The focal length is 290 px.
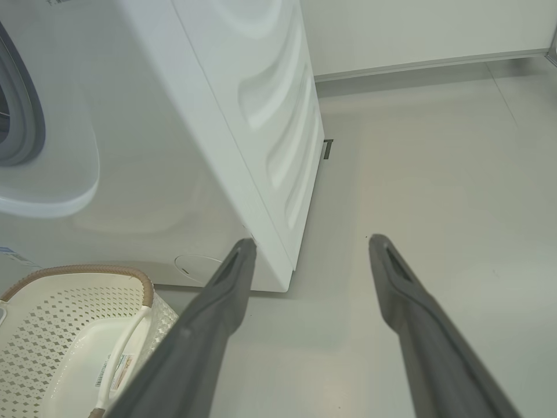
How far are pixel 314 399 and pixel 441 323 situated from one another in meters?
0.367

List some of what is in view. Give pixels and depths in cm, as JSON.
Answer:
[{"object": "smooth pale grey floor", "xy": [464, 243], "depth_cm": 44.1}, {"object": "flat white panel", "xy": [424, 29], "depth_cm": 66.3}]

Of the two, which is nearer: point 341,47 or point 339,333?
point 339,333

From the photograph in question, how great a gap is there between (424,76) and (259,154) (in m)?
0.724

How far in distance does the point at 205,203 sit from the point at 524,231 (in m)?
0.488

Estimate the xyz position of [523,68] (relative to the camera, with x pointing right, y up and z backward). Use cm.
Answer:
(68.2, 39.5, -71.5)

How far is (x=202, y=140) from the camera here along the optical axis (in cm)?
25.6

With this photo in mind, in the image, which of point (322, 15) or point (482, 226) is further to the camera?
point (322, 15)

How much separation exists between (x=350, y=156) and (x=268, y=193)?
353 mm

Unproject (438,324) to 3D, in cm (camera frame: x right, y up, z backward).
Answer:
(4.1, -2.9, -6.9)

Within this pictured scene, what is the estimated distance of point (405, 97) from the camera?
76.9cm

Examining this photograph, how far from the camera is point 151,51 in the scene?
0.203 metres

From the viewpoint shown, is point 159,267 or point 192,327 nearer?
point 192,327

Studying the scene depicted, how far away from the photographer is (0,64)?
0.828 ft

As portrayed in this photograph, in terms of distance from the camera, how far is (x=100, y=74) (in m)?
0.217

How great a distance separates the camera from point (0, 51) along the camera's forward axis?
0.242m

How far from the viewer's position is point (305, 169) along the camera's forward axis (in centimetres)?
54.8

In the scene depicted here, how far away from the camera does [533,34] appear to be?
24.13 inches
